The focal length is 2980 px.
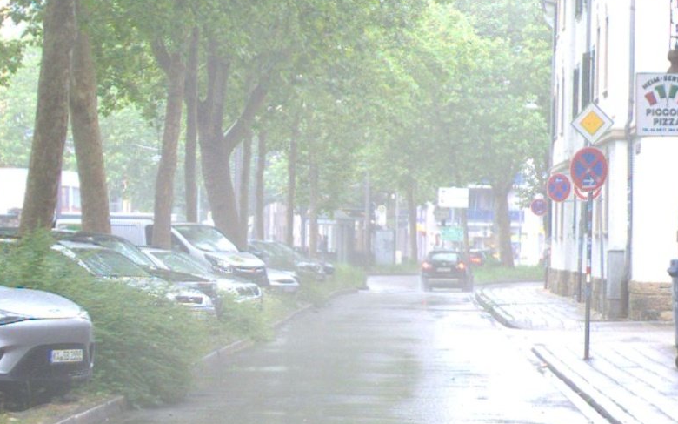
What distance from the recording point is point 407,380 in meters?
33.1

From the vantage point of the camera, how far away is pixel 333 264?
77574 millimetres

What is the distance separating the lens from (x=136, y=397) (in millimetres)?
26423

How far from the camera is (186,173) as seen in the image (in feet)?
196

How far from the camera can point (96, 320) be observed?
1014 inches

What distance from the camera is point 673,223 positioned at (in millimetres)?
57280

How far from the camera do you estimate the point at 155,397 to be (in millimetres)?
26953
